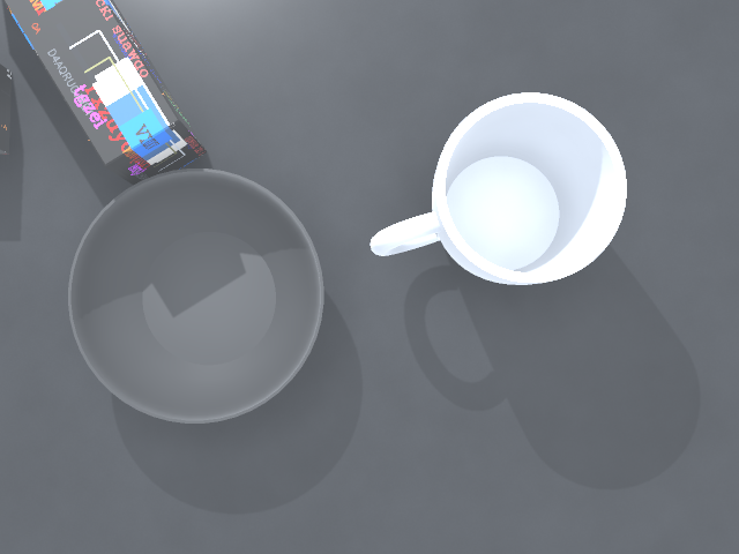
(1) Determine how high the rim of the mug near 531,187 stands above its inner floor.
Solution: 10.3 cm
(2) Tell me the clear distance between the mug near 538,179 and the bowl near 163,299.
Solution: 2.6 cm
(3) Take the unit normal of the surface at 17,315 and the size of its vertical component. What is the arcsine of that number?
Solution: 90°
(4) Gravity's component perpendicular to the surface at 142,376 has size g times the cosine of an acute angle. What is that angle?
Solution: 54°
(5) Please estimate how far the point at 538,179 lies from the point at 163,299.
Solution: 21.0 cm
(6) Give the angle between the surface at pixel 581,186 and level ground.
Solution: 86°
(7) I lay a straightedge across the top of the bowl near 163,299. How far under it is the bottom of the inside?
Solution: 4.5 cm
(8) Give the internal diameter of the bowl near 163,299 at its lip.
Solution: 12.2 cm
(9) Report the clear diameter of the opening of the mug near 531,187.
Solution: 7.5 cm
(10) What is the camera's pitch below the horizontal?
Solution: 87°
